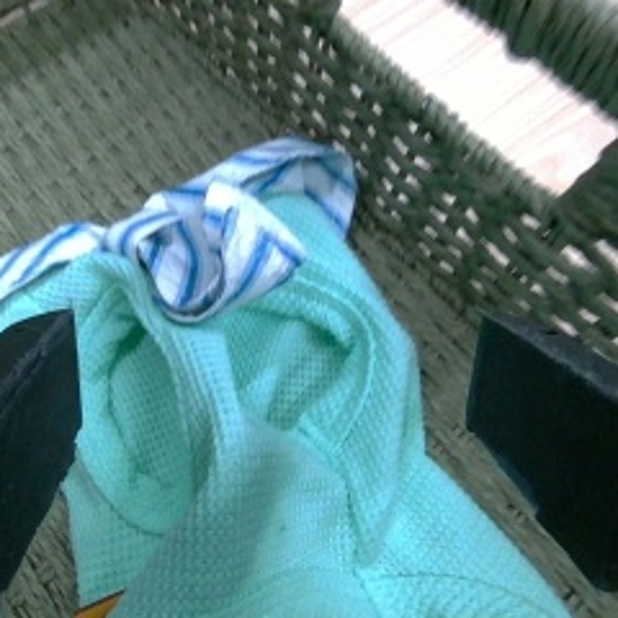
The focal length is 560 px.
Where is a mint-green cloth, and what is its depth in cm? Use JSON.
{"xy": [261, 451], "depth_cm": 14.9}
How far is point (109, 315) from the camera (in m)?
0.185
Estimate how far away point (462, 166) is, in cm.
15.5
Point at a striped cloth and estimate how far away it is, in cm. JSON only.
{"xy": [222, 238], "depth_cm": 15.3}
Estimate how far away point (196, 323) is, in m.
0.159
